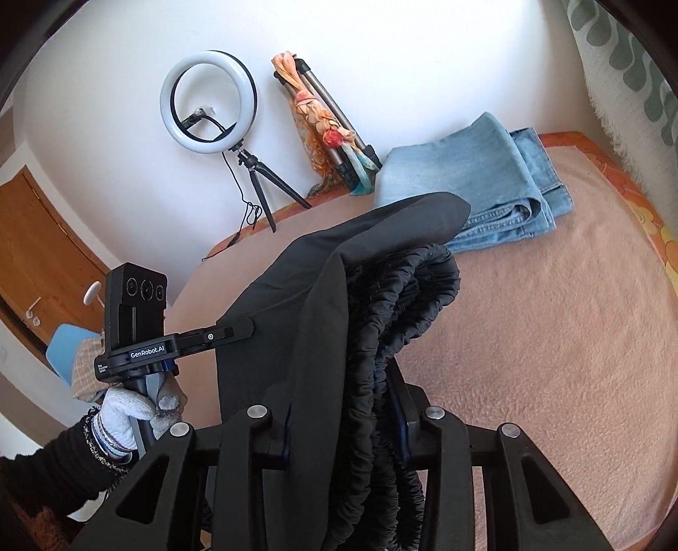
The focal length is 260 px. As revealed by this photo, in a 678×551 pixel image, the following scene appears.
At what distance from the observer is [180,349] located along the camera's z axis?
16.4 cm

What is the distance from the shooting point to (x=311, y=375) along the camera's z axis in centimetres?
7.8

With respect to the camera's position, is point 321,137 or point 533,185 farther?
point 321,137

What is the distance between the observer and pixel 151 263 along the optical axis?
0.94 meters

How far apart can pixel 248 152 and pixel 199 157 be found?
0.707 feet

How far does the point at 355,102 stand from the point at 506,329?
43.4 cm

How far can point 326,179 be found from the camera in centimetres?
52.2

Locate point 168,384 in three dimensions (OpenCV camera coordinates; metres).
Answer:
(-0.137, 0.071, 0.164)

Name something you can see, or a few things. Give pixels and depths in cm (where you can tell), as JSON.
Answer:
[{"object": "blanket", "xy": [551, 339], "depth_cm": 14.8}, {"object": "floral scarf", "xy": [322, 127], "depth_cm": 35.8}, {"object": "gathered elastic waistband", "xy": [407, 297]}, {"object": "pants", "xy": [339, 288]}, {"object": "tripod", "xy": [210, 106], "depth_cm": 42.2}]

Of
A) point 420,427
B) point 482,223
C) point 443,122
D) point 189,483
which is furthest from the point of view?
point 443,122

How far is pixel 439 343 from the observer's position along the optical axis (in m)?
0.20

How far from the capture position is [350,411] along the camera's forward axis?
81 millimetres

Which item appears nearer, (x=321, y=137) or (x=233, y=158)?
(x=321, y=137)

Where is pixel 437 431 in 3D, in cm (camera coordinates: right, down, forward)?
(2.9, 4.2, 6.8)

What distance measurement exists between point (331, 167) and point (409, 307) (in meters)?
0.47

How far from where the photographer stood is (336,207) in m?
0.46

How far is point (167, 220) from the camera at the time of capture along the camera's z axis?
738 millimetres

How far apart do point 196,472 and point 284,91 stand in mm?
561
